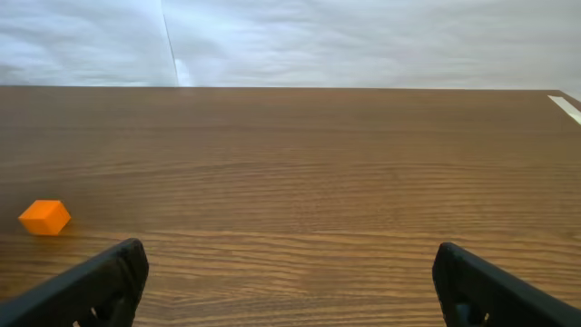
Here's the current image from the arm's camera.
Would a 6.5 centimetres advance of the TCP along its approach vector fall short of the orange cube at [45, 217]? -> Yes.
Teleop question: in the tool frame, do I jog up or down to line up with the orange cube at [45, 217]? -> Down.
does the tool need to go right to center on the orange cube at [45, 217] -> No.
